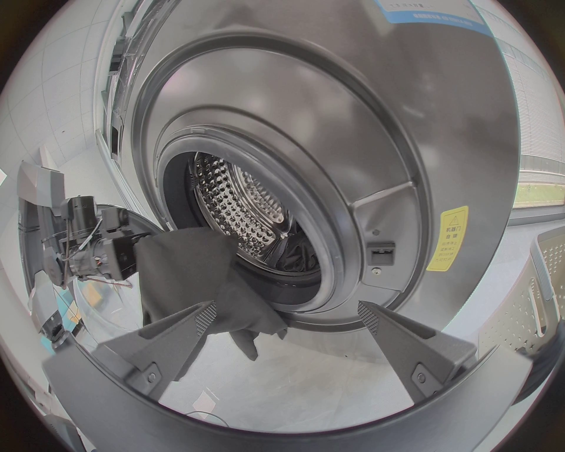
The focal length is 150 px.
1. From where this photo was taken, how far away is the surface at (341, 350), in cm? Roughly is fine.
About 30 centimetres
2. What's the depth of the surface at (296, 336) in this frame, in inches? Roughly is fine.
About 14 inches
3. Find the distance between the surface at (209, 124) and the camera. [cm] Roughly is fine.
About 10 centimetres
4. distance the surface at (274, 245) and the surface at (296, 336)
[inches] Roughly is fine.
About 12 inches
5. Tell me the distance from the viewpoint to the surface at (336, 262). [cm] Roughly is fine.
About 13 centimetres
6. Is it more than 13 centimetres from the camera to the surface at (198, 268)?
Yes
